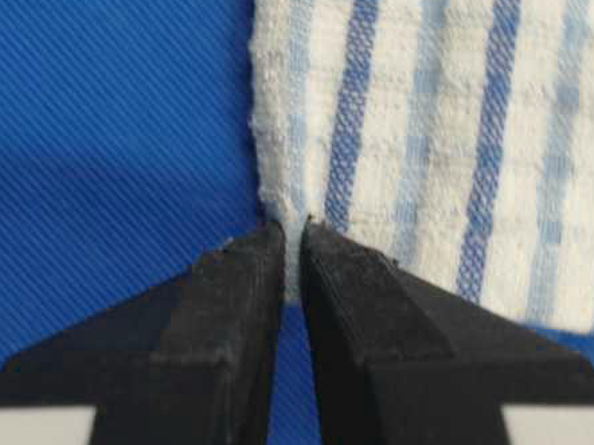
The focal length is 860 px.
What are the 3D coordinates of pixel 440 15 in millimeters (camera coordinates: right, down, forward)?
(30, -43, 178)

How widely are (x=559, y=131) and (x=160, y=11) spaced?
8.6 cm

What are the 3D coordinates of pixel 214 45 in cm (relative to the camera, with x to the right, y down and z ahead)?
(-1.6, -3.4, 16.2)

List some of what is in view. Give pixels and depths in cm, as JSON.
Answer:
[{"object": "towel", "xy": [493, 100], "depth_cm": 17.8}]

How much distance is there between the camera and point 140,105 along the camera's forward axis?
0.160 metres

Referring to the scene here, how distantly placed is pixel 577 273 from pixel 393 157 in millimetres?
46

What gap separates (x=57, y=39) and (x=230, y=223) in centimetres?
4.7

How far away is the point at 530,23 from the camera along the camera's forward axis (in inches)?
7.03

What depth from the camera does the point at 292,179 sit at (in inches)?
6.75

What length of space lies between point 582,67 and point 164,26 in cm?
8.7

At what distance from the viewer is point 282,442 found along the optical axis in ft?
0.587

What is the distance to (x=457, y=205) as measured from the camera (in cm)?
17.9

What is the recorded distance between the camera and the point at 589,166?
182mm

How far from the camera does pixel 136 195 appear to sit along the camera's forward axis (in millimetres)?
162

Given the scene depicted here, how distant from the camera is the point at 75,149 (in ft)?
0.524
